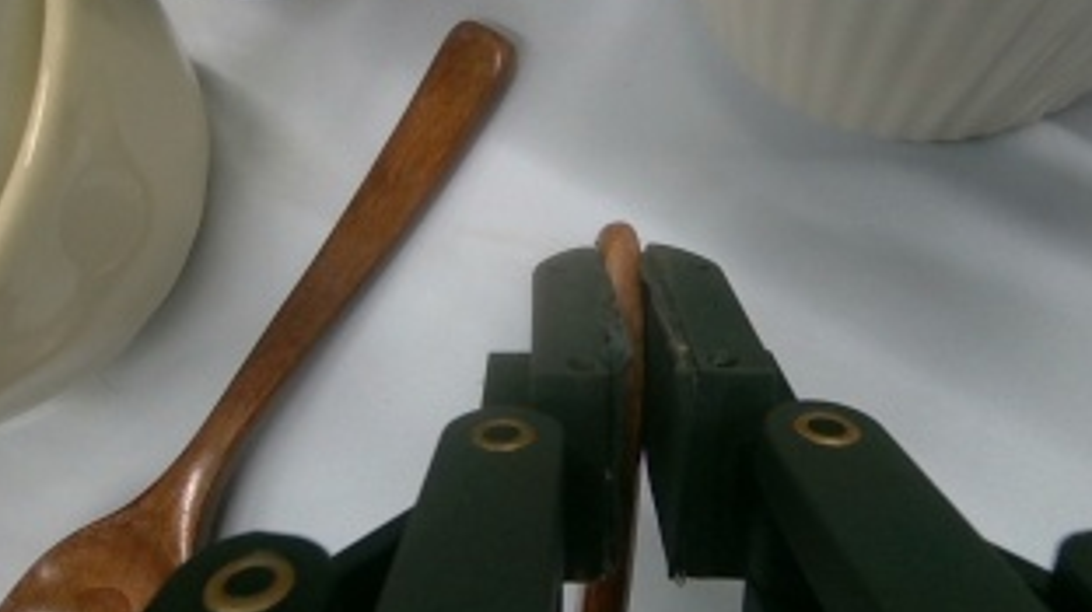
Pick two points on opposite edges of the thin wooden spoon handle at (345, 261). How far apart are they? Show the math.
Real span ≈ 11.1 cm
Endpoints: (184, 511), (494, 33)
Span in pixels = √((494 - 184)² + (511 - 33)²) = 570 px
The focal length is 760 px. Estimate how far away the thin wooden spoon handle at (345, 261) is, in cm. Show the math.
Distance = focal length × real span / span in pixels = 760 × 11.1 / 570 = 14.8 cm
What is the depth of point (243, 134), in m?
0.17
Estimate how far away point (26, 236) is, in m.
0.10
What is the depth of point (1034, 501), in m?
0.12
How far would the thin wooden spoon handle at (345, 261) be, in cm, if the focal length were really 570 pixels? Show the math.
Distance = focal length × real span / span in pixels = 570 × 11.1 / 570 = 11.1 cm
